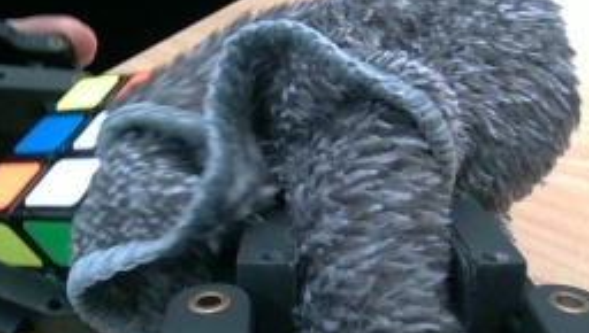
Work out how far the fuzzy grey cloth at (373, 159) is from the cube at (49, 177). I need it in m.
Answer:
Approximately 0.07 metres
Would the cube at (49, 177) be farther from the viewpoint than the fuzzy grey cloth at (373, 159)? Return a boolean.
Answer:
True
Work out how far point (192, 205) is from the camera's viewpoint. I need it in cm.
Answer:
Approximately 8 centimetres
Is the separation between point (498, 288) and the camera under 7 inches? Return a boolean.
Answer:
True
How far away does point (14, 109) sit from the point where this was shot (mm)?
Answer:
Approximately 162 millimetres
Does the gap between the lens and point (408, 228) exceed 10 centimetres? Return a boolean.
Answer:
False
